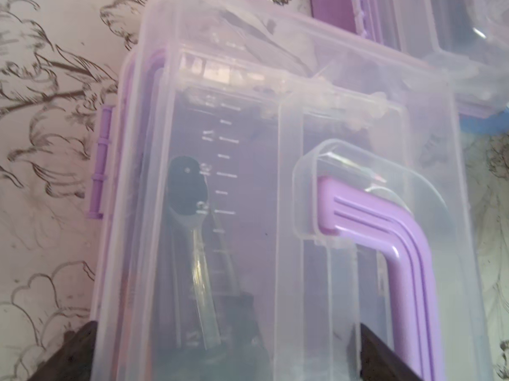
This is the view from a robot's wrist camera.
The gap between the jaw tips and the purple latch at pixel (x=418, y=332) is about 7 centimetres.
